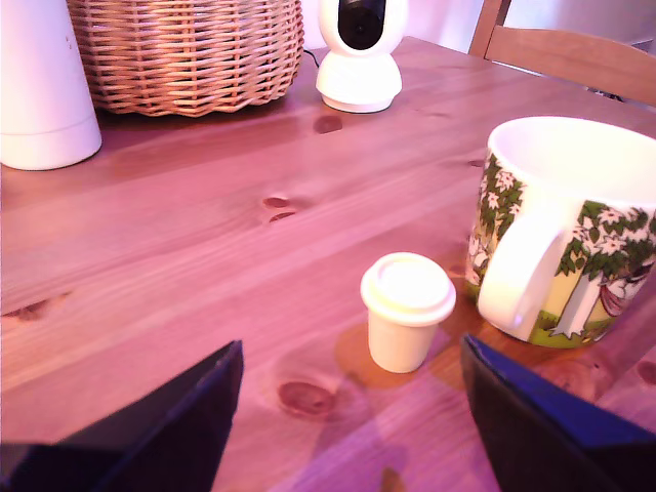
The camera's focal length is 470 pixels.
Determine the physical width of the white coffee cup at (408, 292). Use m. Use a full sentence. A grasp on the white coffee cup at (408, 292) requires a jaw opening of about 0.032 m.
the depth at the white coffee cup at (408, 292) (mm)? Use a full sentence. The camera sees the white coffee cup at (408, 292) at a depth of 176 mm.
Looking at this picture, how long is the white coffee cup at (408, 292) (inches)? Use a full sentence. The longest visible dimension of the white coffee cup at (408, 292) is 1.9 in.
